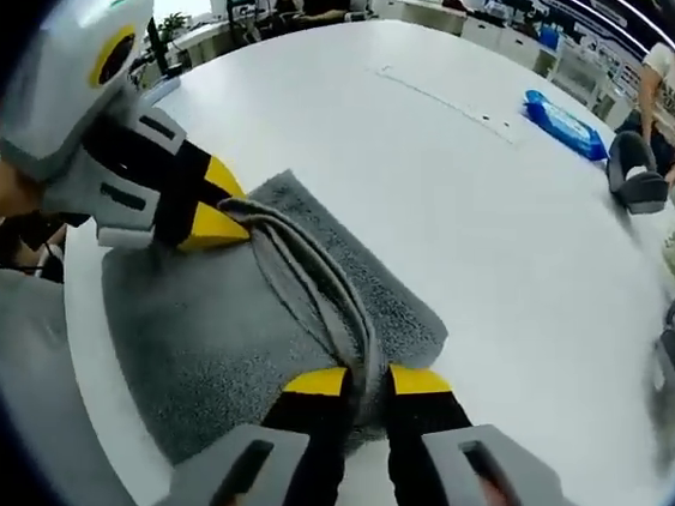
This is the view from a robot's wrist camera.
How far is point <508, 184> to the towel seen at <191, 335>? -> approx. 0.299 m
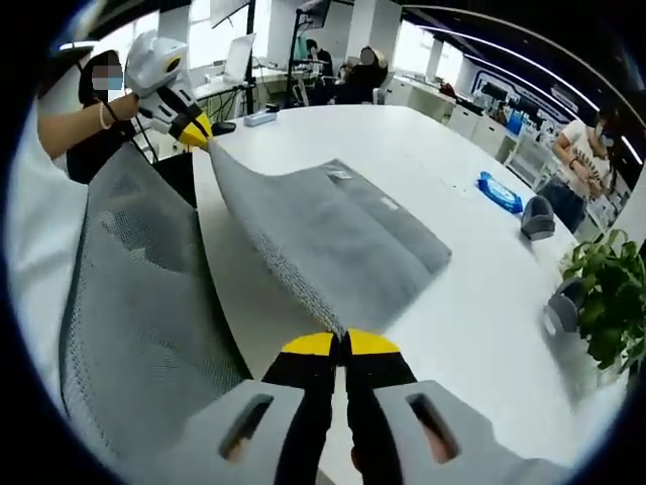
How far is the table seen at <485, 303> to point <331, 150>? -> approx. 0.505 m
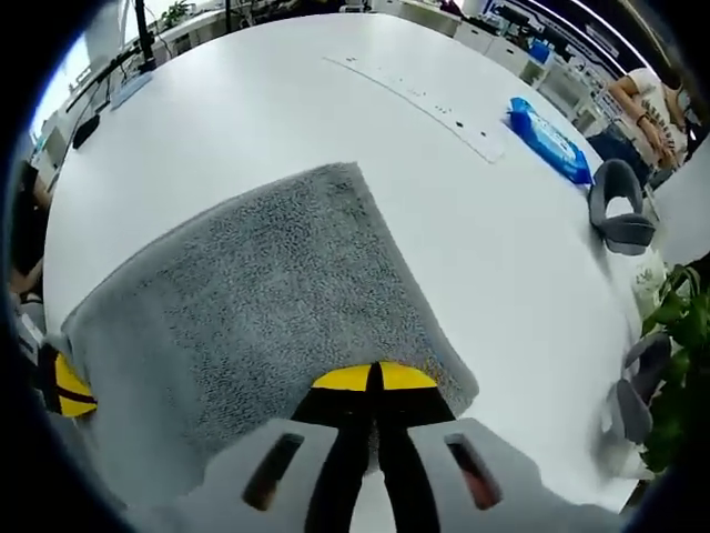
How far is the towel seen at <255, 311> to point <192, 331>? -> approx. 0.043 m
